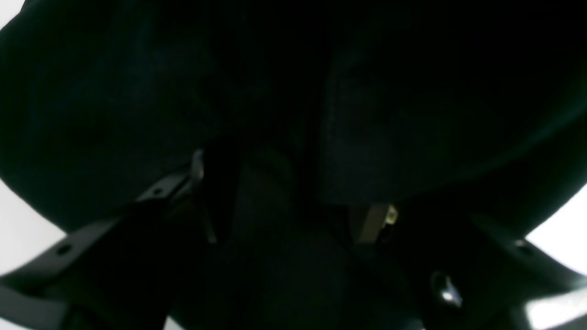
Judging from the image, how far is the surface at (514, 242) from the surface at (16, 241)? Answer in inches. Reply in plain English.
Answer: It comes to 8 in.
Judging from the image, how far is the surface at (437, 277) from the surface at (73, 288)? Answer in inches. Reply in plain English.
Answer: It comes to 3 in.
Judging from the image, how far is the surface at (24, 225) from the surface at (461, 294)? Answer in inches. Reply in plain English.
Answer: It comes to 7 in.
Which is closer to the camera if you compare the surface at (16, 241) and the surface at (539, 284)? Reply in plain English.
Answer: Looks like the surface at (539, 284).
